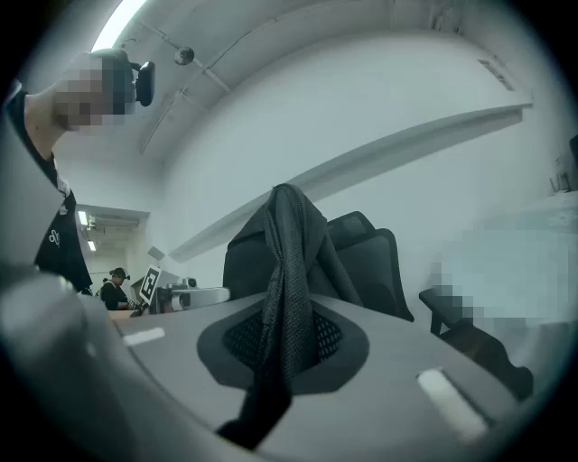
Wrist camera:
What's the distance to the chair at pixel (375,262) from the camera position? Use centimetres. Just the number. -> 66.7
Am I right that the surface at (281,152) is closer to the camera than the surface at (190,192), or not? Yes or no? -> Yes.
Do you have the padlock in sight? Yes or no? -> No.
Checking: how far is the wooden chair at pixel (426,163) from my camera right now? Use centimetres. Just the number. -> Wooden chair not visible.
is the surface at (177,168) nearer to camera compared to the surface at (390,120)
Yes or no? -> No.
